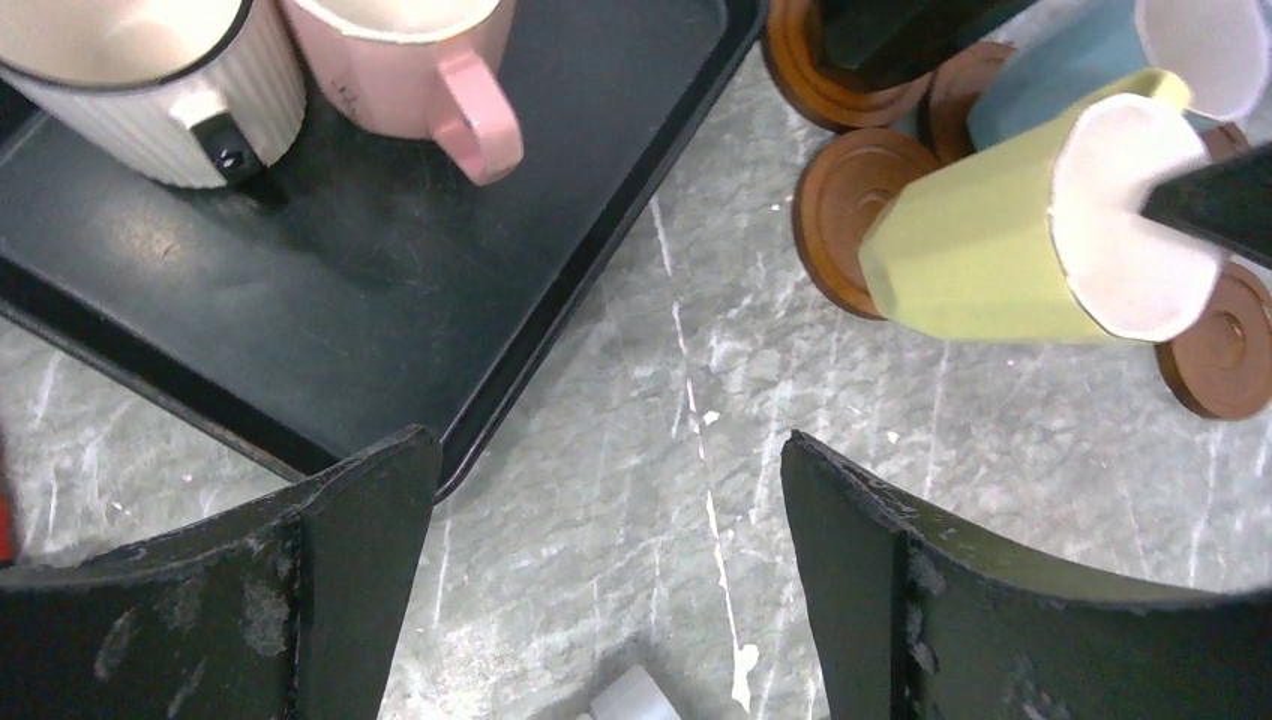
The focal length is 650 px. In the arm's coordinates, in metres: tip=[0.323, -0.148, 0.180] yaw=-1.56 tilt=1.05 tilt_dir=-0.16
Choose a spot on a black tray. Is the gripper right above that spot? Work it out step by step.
Black tray: at (329, 308)
Where the gripper would land: (517, 444)
Offset right in the picture ~ -0.086 m
Offset up in the picture ~ 0.059 m
Picture right, in the arm's axes = (cos(yaw), sin(yaw)) = (cos(-1.56), sin(-1.56)) = (0.011, -1.000)
Picture up, in the arm's axes = (-sin(yaw), cos(yaw)) = (1.000, 0.011)
Move = offset right * picture right + offset up * picture up = -0.086 * (0.011, -1.000) + 0.059 * (1.000, 0.011) = (0.058, 0.087) m
New position = tip + move = (0.323, -0.148) + (0.058, 0.087) = (0.381, -0.061) m
Length of the move = sqrt(0.058**2 + 0.087**2) = 0.105 m
Lined up (within 0.02 m)? 0.105 >= 0.02, so no
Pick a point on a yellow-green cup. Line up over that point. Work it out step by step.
Yellow-green cup: at (1013, 251)
Where the gripper would land: (517, 444)
Offset right in the picture ~ 0.146 m
Offset up in the picture ~ 0.066 m
Picture right, in the arm's axes = (cos(yaw), sin(yaw)) = (cos(-1.56), sin(-1.56)) = (0.011, -1.000)
Picture up, in the arm's axes = (-sin(yaw), cos(yaw)) = (1.000, 0.011)
Move = offset right * picture right + offset up * picture up = 0.146 * (0.011, -1.000) + 0.066 * (1.000, 0.011) = (0.068, -0.145) m
New position = tip + move = (0.323, -0.148) + (0.068, -0.145) = (0.391, -0.293) m
Length of the move = sqrt(0.068**2 + (-0.145)**2) = 0.160 m
Lined up already (within 0.02 m)? 0.160 >= 0.02, so no
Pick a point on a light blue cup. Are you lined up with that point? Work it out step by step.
Light blue cup: at (1199, 38)
Where the gripper would land: (517, 444)
Offset right in the picture ~ 0.304 m
Offset up in the picture ~ 0.200 m
Picture right, in the arm's axes = (cos(yaw), sin(yaw)) = (cos(-1.56), sin(-1.56)) = (0.011, -1.000)
Picture up, in the arm's axes = (-sin(yaw), cos(yaw)) = (1.000, 0.011)
Move = offset right * picture right + offset up * picture up = 0.304 * (0.011, -1.000) + 0.200 * (1.000, 0.011) = (0.203, -0.302) m
New position = tip + move = (0.323, -0.148) + (0.203, -0.302) = (0.526, -0.450) m
Length of the move = sqrt(0.203**2 + (-0.302)**2) = 0.364 m
Lined up (within 0.02 m)? 0.364 >= 0.02, so no
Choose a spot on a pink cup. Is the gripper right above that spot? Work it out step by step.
Pink cup: at (404, 56)
Where the gripper would land: (517, 444)
Offset right in the picture ~ -0.054 m
Offset up in the picture ~ 0.121 m
Picture right, in the arm's axes = (cos(yaw), sin(yaw)) = (cos(-1.56), sin(-1.56)) = (0.011, -1.000)
Picture up, in the arm's axes = (-sin(yaw), cos(yaw)) = (1.000, 0.011)
Move = offset right * picture right + offset up * picture up = -0.054 * (0.011, -1.000) + 0.121 * (1.000, 0.011) = (0.120, 0.055) m
New position = tip + move = (0.323, -0.148) + (0.120, 0.055) = (0.443, -0.093) m
Length of the move = sqrt(0.120**2 + 0.055**2) = 0.132 m
Lined up (within 0.02 m)? 0.132 >= 0.02, so no
